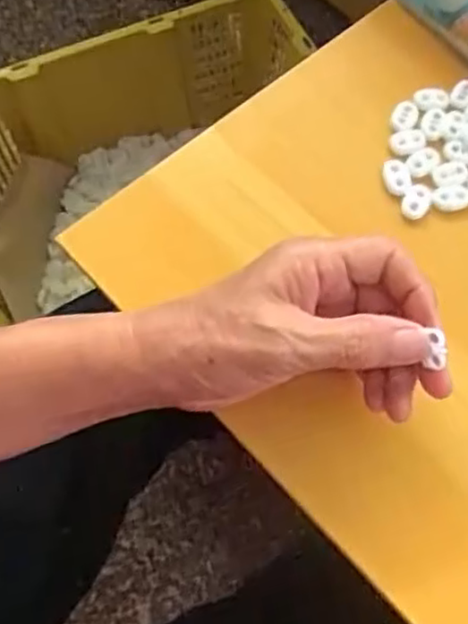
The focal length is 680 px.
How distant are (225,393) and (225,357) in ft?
0.079

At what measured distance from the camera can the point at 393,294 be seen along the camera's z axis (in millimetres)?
298

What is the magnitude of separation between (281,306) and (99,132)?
68.4cm

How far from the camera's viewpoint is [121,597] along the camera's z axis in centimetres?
81.1

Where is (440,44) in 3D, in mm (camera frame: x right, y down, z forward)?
(133, -173, 410)

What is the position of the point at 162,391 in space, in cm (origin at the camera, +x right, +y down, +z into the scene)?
(-3.0, 3.4, 31.1)

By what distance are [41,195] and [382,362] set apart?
63.9cm

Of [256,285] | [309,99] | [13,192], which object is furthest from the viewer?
[13,192]

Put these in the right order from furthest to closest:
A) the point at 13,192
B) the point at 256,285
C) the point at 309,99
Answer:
the point at 13,192, the point at 309,99, the point at 256,285

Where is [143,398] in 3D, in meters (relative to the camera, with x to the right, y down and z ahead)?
(-0.039, 0.037, 0.318)

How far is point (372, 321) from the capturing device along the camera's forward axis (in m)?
0.289

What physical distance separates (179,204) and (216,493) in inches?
20.66

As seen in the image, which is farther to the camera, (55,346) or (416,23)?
(416,23)

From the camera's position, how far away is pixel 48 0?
1.119 meters

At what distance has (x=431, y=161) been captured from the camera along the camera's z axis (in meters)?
0.387

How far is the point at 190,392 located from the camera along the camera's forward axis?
1.009 feet

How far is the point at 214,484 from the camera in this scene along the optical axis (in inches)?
33.23

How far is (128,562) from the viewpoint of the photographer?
824mm

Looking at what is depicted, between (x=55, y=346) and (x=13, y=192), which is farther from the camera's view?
(x=13, y=192)

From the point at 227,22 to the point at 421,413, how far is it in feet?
2.076

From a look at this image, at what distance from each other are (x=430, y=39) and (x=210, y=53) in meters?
0.498

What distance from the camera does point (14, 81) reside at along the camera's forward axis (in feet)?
2.531
